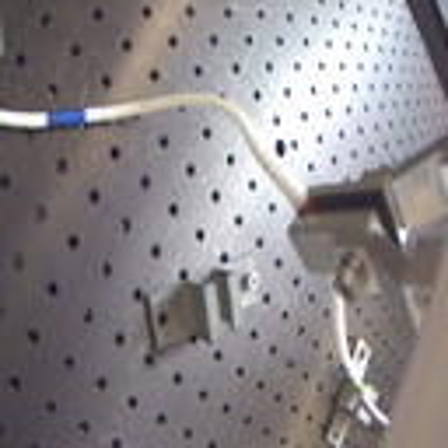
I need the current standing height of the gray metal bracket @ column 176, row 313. About 2.9 cm
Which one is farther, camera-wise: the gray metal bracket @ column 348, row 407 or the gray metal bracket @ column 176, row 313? The gray metal bracket @ column 348, row 407
